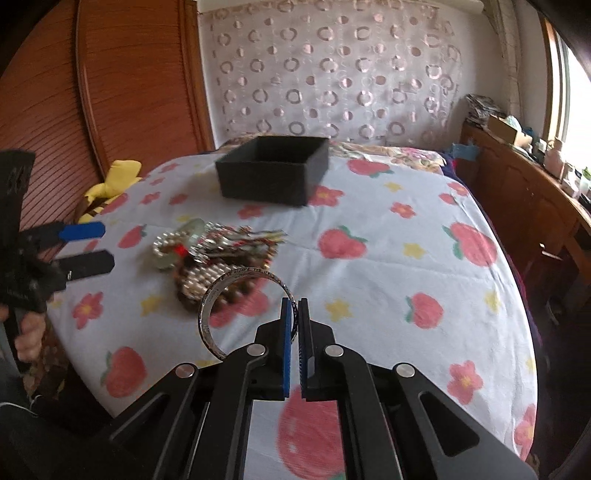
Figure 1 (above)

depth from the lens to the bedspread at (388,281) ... 18.7 cm
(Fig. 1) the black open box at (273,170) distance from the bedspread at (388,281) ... 17.3 cm
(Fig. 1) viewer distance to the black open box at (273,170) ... 25.2 cm
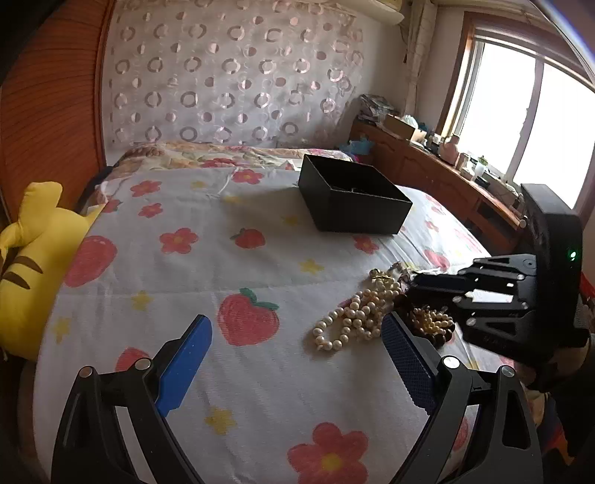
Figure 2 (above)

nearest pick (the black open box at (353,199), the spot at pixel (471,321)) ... The spot at pixel (471,321)
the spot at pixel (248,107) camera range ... 167.1 cm
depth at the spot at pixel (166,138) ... 158.4 cm
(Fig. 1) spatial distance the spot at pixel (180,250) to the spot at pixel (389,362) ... 19.3 cm
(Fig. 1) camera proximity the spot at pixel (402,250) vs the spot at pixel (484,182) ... The spot at pixel (402,250)
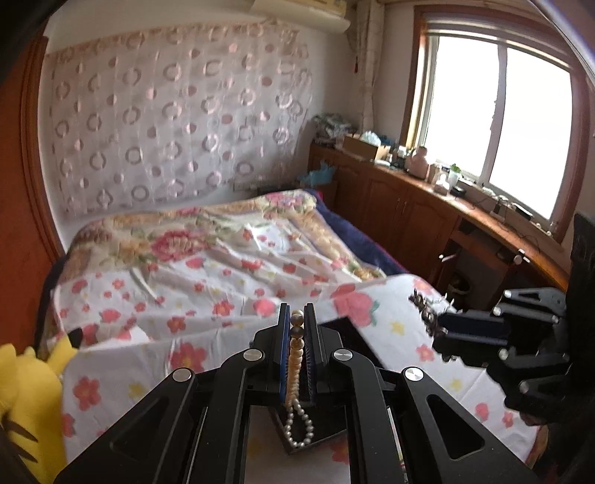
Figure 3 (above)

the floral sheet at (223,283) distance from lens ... 73.3 cm
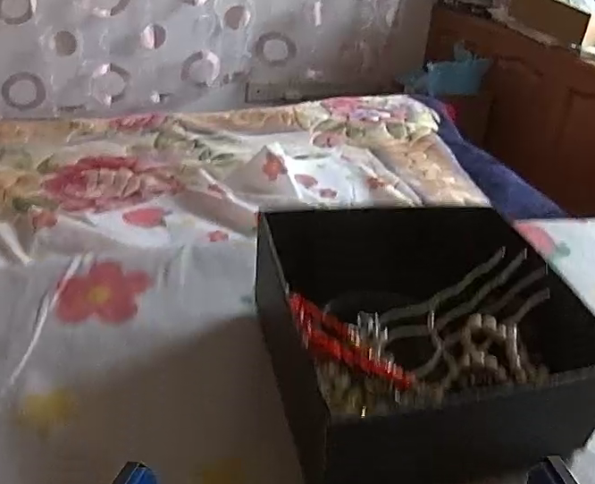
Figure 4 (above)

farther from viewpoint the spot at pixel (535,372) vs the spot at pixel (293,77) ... The spot at pixel (293,77)
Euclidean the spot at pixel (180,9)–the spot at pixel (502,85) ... 115.7 cm
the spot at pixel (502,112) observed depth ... 181.6 cm
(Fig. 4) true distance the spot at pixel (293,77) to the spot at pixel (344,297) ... 190.9 cm
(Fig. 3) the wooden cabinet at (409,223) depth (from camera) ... 135.6 cm
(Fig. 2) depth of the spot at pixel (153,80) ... 117.6 cm
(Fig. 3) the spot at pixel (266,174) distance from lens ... 198.2 cm
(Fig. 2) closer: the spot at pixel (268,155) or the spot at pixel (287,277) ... The spot at pixel (287,277)
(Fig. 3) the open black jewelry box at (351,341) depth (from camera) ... 25.6 cm
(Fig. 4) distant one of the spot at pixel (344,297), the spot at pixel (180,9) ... The spot at pixel (180,9)
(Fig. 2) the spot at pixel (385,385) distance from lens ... 14.8 cm
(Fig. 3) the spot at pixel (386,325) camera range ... 33.5 cm
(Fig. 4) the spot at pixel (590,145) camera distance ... 146.9 cm
